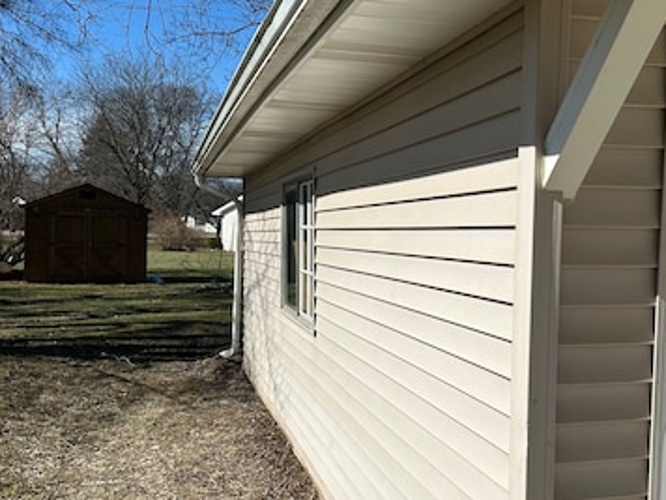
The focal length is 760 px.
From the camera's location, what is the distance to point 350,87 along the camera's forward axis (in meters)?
3.65

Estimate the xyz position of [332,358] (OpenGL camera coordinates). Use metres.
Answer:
(0.00, -0.66, -4.62)

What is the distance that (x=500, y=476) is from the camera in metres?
2.15

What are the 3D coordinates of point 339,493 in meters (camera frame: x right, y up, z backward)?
(0.04, -1.39, -4.32)

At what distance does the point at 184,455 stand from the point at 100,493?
895 millimetres

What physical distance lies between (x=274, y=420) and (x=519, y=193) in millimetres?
5169

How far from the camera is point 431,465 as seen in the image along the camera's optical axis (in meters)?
2.81

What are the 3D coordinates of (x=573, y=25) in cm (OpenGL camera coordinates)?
(64, 60, -201)

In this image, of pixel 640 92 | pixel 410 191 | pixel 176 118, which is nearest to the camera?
pixel 640 92

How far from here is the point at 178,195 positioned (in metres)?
42.4

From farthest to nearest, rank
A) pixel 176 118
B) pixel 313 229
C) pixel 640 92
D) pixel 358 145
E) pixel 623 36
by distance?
pixel 176 118 > pixel 313 229 > pixel 358 145 > pixel 640 92 > pixel 623 36

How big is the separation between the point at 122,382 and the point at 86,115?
34.1 metres

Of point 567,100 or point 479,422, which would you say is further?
point 479,422

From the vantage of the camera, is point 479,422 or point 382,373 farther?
point 382,373

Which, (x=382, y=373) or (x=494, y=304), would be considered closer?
(x=494, y=304)

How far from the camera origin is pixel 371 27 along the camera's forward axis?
2.54 meters

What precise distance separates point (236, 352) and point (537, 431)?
825 cm

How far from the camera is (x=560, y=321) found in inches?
78.1

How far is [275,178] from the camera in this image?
278 inches

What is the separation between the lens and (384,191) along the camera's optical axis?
352 centimetres

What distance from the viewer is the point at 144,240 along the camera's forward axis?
21.7 metres

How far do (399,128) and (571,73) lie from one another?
136 centimetres

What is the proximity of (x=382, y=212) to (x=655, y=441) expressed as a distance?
1812 millimetres
